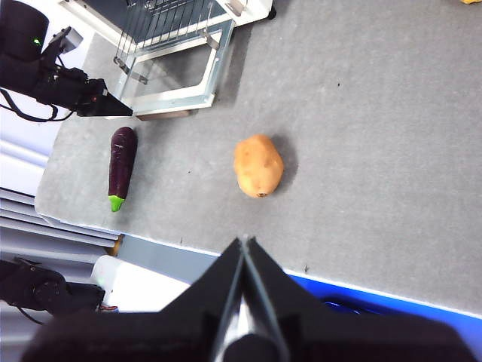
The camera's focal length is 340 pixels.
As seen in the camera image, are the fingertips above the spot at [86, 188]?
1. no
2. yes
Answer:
1
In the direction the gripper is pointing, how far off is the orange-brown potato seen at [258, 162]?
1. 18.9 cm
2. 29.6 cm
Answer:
2
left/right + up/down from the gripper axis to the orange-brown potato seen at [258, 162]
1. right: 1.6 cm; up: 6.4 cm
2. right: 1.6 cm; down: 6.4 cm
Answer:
2
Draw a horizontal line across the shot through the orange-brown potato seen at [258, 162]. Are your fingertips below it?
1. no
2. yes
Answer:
2
